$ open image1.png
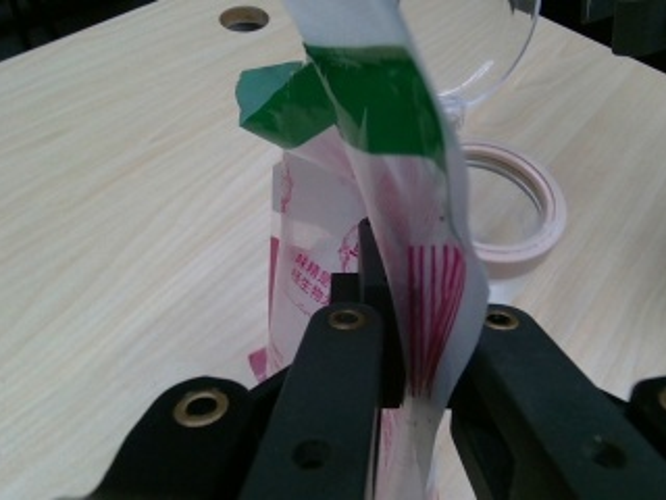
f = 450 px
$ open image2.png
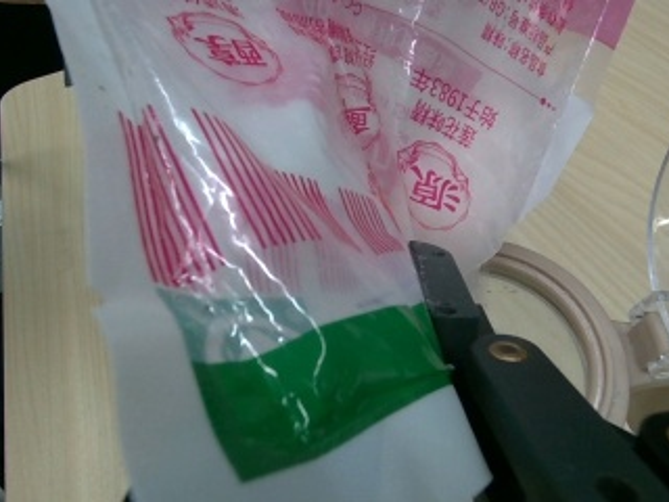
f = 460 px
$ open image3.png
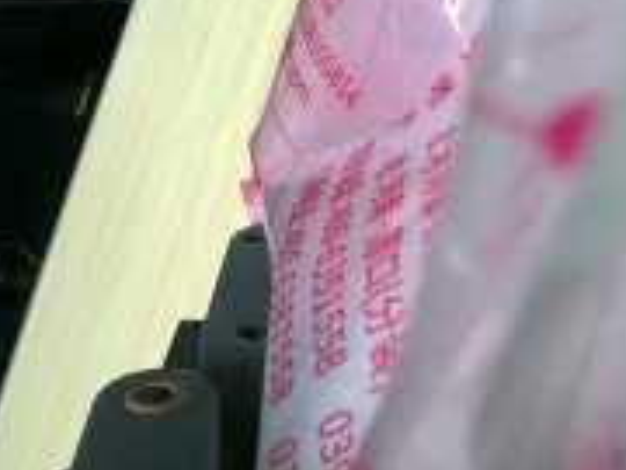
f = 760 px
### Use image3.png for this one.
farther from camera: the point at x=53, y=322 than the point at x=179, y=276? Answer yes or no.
Yes.

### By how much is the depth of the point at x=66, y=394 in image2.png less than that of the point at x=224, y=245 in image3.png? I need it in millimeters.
74

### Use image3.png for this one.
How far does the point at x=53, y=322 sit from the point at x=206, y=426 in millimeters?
421

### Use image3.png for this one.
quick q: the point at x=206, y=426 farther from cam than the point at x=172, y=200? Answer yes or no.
No.

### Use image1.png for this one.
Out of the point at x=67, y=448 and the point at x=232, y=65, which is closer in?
point at x=67, y=448

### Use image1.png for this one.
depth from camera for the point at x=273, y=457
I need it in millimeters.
51

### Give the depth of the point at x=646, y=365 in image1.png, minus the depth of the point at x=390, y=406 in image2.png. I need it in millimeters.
201

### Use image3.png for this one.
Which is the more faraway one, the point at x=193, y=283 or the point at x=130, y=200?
point at x=130, y=200

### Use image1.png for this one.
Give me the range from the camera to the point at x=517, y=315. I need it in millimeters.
78

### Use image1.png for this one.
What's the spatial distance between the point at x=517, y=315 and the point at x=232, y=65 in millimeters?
406

